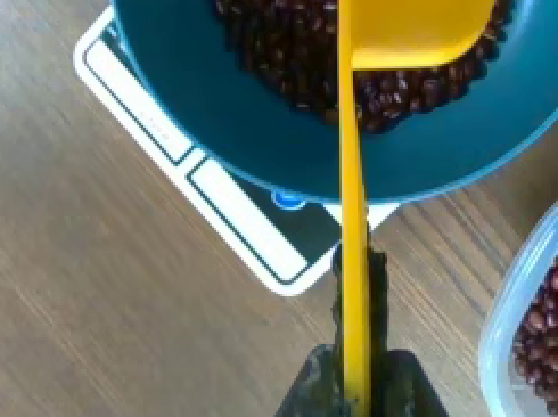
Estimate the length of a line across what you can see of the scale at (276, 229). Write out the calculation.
Actual span ~ 15.2 cm
Edges: (76, 49), (327, 268)
Apparent span = sqrt((327 - 76)**2 + (268 - 49)**2) = 333 px
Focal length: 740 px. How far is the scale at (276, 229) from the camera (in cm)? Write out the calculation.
Distance from the camera = focal length * actual span / apparent span = 740 * 15.2 / 333 = 33.8 cm
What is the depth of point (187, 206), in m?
0.350
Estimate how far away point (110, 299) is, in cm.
35.7
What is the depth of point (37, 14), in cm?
35.6
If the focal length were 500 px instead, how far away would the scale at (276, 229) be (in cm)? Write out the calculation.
Distance from the camera = focal length * actual span / apparent span = 500 * 15.2 / 333 = 22.8 cm
